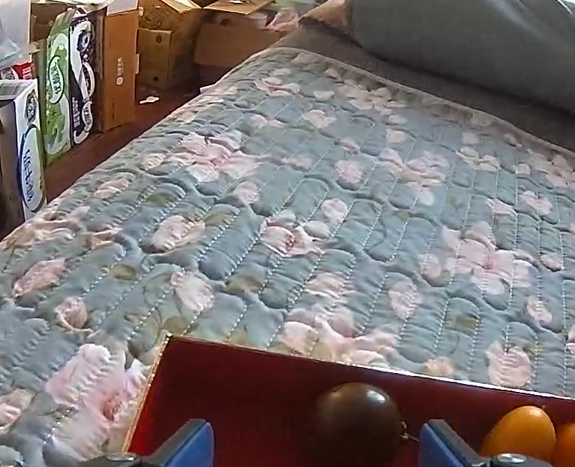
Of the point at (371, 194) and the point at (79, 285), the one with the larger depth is the point at (371, 194).
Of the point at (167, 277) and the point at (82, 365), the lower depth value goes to the point at (82, 365).
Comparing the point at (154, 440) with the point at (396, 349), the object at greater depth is the point at (396, 349).
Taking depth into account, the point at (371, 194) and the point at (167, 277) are 17 cm apart.
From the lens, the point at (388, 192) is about 39 cm away.
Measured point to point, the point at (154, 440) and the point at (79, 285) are 11 cm apart.
